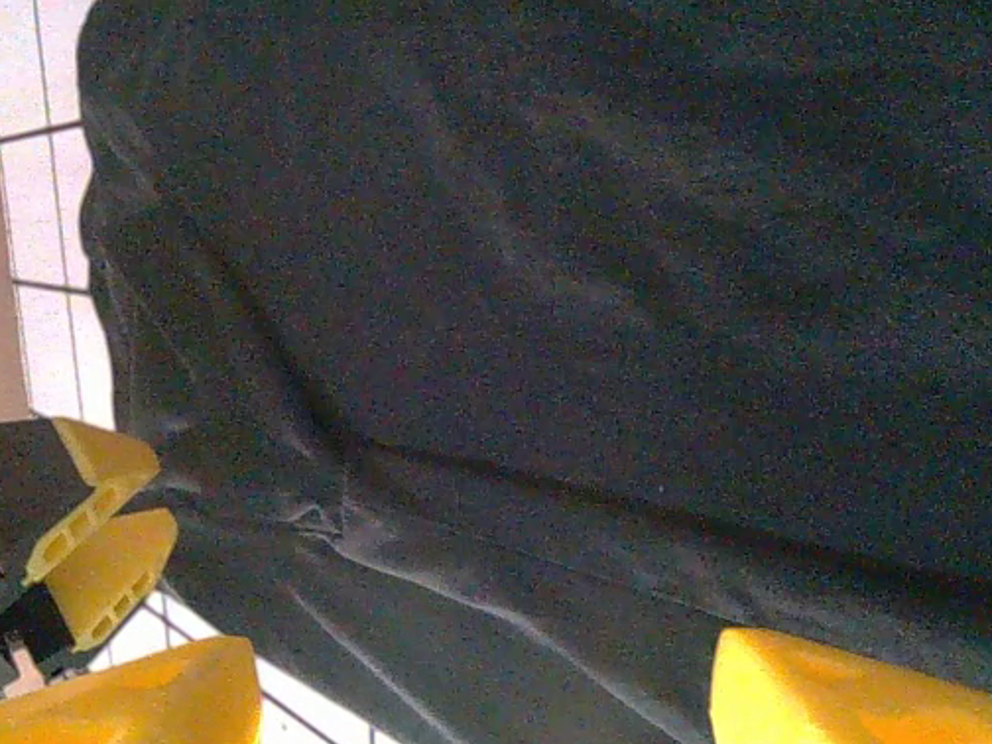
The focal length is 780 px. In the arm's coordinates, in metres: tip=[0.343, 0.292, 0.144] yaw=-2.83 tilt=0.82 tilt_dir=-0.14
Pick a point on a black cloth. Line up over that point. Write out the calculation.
Black cloth: at (626, 199)
Where the gripper would land: (851, 472)
Gap right in the image ≈ -0.060 m
Gap up in the image ≈ 0.068 m
Image right, in the arm's axes = (cos(yaw), sin(yaw)) = (cos(-2.83), sin(-2.83)) = (-0.952, -0.307)
Image up, in the arm's axes = (-sin(yaw), cos(yaw)) = (0.307, -0.952)
Move = gap right * image right + gap up * image up = -0.060 * (-0.952, -0.307) + 0.068 * (0.307, -0.952) = (0.078, -0.046) m
New position = tip + move = (0.343, 0.292) + (0.078, -0.046) = (0.421, 0.246) m
Length of the move = sqrt(0.078^2 + (-0.046)^2) = 0.091 m
Lined up before moving (within 0.02 m)? 0.091 >= 0.02, so no
